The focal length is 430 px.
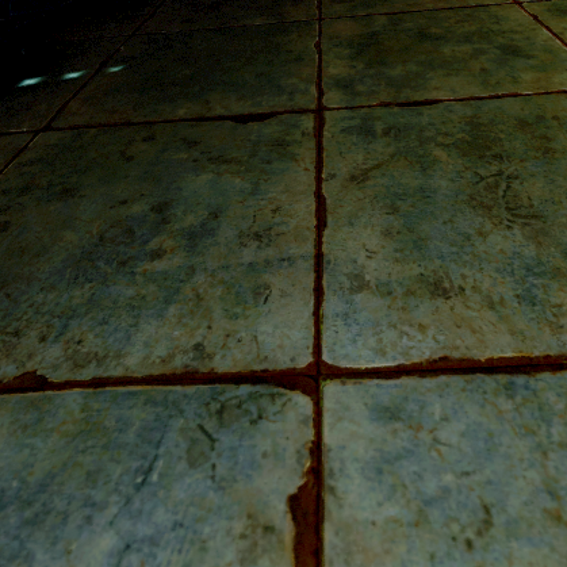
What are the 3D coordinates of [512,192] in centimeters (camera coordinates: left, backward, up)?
(-65, -114, 26)

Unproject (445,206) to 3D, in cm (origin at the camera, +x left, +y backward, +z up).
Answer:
(-45, -115, 22)

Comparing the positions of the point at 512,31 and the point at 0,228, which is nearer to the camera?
the point at 0,228

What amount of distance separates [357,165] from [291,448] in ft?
2.87

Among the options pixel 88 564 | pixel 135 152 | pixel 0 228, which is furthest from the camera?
pixel 135 152

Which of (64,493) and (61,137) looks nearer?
(64,493)

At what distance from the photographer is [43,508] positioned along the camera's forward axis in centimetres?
81

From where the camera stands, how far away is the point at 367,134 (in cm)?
144

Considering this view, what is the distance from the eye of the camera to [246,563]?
709 mm

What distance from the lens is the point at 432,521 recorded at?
2.28 ft

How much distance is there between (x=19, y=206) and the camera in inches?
56.2

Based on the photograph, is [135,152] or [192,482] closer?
[192,482]

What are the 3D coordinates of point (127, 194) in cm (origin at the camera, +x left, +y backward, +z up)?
(49, -139, 29)

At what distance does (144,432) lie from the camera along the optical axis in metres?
0.87

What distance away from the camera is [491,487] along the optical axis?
71cm

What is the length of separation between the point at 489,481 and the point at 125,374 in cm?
71

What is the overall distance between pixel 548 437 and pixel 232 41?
7.54 feet

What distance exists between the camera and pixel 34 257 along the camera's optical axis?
1248mm

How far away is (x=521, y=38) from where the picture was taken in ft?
5.99

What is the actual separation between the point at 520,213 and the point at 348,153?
565 millimetres

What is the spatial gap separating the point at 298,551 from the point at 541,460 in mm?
415

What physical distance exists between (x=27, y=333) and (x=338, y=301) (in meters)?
0.72

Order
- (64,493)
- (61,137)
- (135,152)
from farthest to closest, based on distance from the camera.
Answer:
(61,137)
(135,152)
(64,493)
